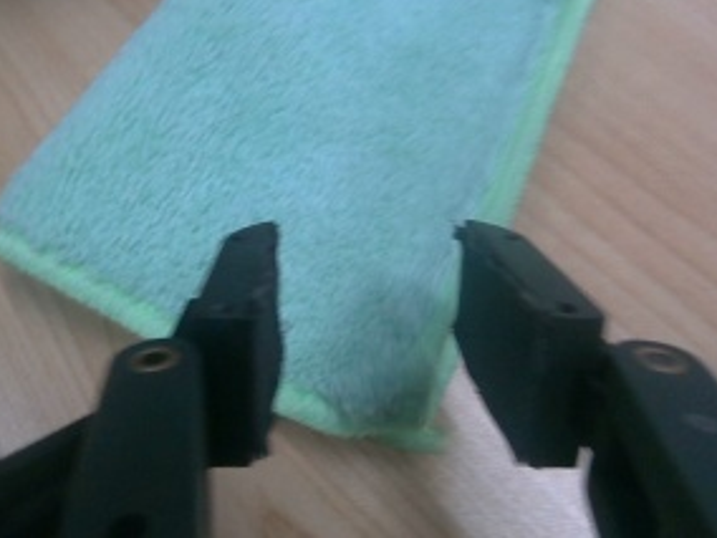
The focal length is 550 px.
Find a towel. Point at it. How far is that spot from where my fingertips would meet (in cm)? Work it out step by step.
Where the fingertips would meet: pixel (365, 266), depth ≈ 11.2 cm
Towel: pixel (321, 99), depth ≈ 16.6 cm
Forward = object depth - fingertip depth = 16.6 - 11.2 = 5.4 cm
Right of the fingertips ≈ -0.9 cm
Down from the fingertips ≈ -4.7 cm
Straight-line distance = √(forward² + right² + down²) = √(5.4² + (-0.9)² + (-4.7)²) = 7.2 cm
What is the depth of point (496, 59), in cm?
17.3
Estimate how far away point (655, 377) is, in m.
0.06
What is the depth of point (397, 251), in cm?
14.6
